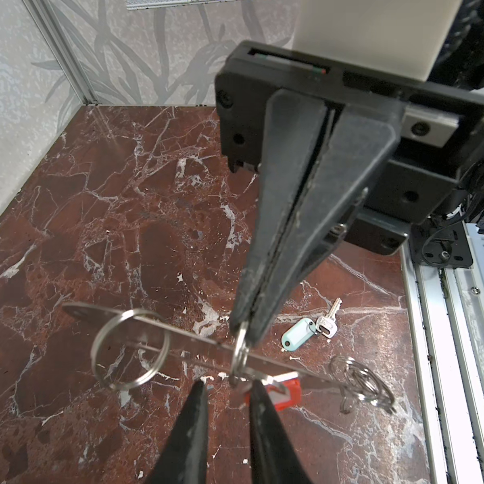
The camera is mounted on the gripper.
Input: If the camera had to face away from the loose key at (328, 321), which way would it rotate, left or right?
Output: left
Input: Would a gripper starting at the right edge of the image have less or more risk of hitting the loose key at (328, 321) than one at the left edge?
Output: more
